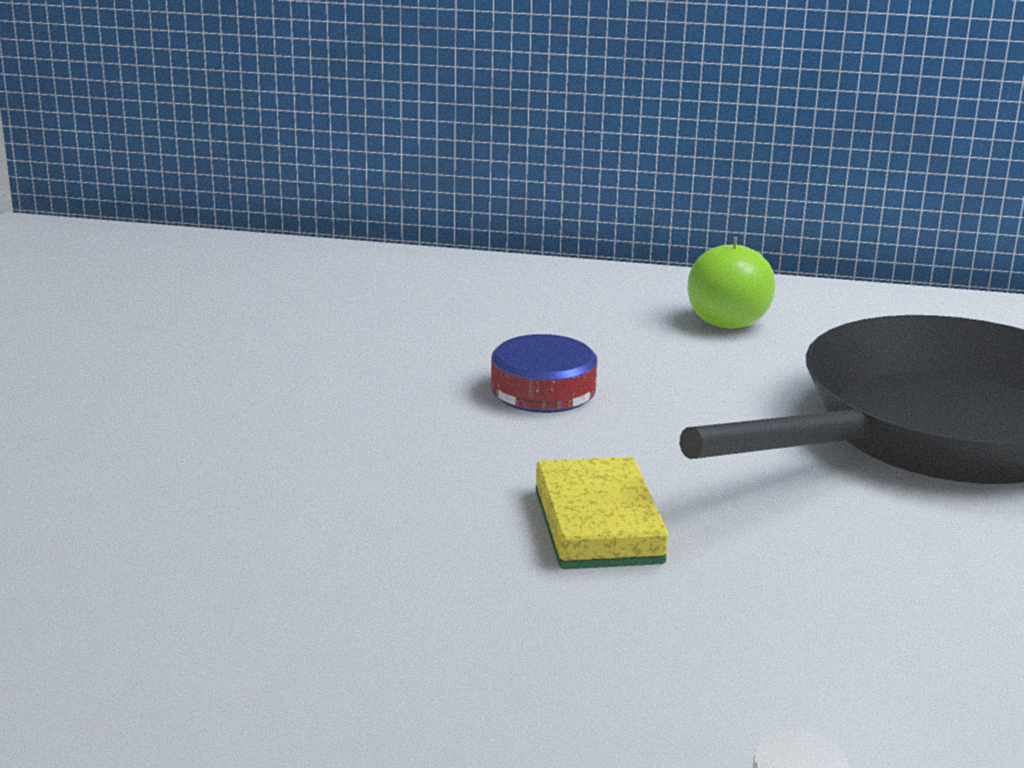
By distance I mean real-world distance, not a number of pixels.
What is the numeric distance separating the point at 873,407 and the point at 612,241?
419 millimetres

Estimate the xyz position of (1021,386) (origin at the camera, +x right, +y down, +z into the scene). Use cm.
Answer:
(41.7, 0.2, 121.2)

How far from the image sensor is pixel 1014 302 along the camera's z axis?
140.4cm

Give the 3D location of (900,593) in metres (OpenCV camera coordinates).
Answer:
(0.245, 0.132, 0.934)

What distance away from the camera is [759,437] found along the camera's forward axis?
1000 mm

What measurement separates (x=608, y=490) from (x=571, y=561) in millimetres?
70

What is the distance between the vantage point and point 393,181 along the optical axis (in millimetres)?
1529

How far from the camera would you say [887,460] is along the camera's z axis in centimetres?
109.2

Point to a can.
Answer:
(543, 373)

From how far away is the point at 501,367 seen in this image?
1.161 metres

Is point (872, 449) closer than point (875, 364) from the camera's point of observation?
Yes

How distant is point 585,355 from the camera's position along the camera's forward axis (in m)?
1.178

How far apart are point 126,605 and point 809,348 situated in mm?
568

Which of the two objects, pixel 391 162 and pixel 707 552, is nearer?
pixel 707 552

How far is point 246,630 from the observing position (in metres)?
0.881

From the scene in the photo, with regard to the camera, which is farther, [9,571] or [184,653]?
[9,571]

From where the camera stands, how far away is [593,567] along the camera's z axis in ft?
3.125

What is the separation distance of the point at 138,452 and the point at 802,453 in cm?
49.1
